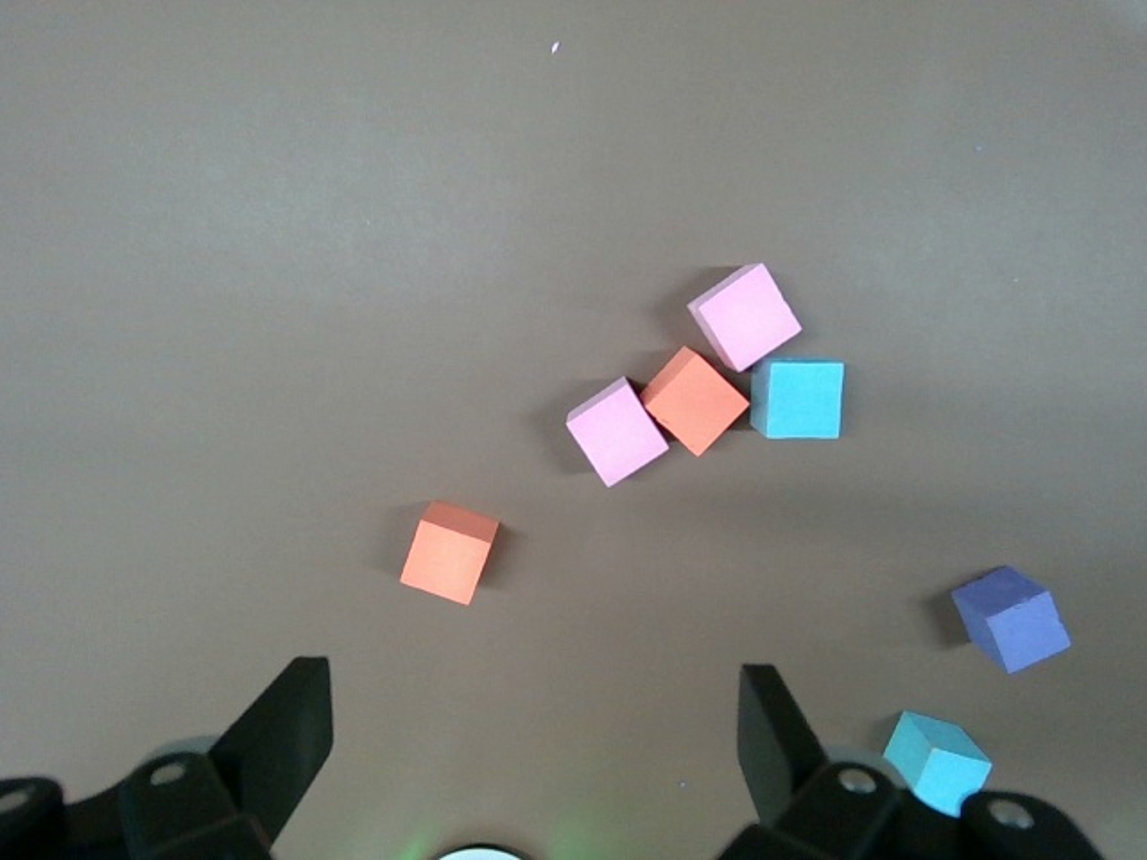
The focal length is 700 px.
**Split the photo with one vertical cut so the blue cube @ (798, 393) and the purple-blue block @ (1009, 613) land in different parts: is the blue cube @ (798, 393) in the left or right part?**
left

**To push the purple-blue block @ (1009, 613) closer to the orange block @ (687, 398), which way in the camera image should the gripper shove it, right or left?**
left

